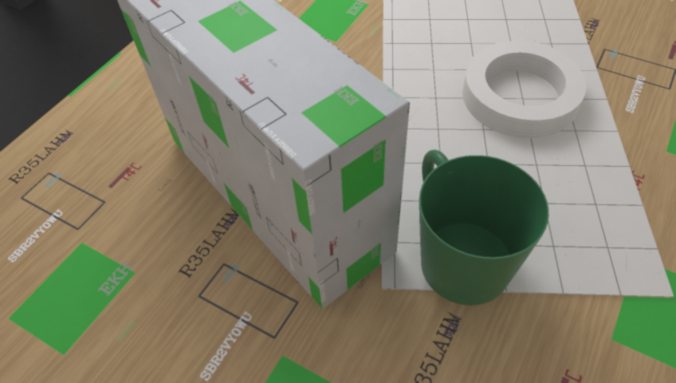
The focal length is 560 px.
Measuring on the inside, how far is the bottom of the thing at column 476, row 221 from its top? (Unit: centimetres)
7.6

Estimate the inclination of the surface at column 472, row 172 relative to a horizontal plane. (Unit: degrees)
85

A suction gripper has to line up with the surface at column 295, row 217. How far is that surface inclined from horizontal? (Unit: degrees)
90

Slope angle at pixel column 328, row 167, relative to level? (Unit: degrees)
90

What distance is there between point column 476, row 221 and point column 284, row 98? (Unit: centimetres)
21.0

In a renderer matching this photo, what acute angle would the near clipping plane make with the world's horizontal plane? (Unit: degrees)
37

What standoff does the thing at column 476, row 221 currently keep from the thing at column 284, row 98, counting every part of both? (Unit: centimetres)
1.2

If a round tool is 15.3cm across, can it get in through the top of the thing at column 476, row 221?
No

